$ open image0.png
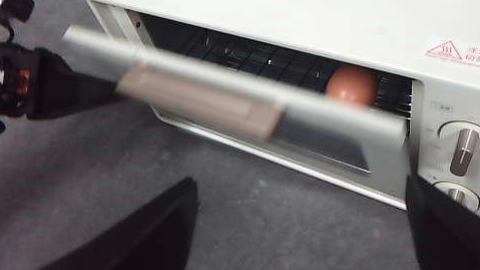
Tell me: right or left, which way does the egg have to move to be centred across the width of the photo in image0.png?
left
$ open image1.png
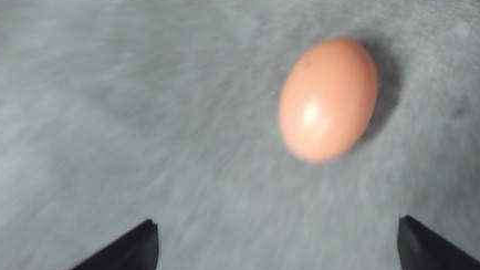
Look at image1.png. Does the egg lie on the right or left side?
right
